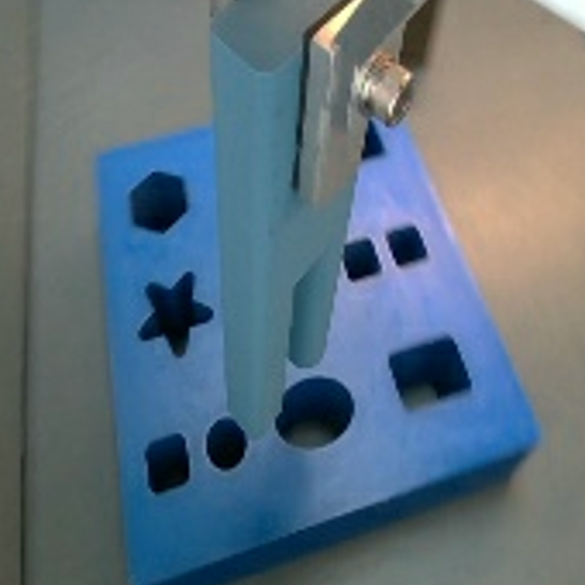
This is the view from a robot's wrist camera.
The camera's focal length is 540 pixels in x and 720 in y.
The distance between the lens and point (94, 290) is 394 mm.
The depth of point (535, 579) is 329 mm.
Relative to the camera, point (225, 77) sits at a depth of 124 mm.
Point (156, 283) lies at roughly 342 mm from the camera.
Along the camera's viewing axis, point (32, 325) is 381 mm out.
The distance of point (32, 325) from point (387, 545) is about 267 mm.
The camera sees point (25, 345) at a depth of 374 mm.
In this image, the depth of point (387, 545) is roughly 332 mm.
